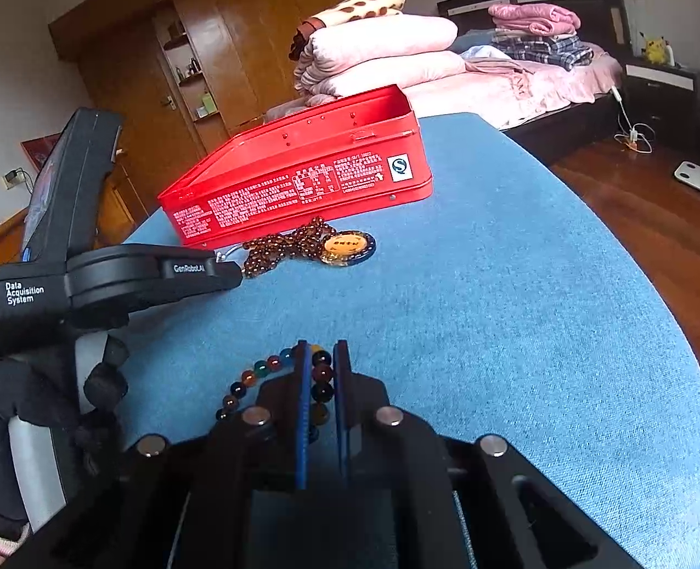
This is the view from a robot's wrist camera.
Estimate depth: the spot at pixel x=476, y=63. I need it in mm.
1191 mm, roughly.
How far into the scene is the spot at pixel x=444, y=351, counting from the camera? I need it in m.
The spot at pixel x=444, y=351 sits about 0.141 m away.
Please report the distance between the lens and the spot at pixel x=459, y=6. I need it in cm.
218.5 cm.
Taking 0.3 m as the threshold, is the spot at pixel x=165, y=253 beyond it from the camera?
no
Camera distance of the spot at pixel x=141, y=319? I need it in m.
0.242 m, roughly.
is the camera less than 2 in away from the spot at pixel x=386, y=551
no
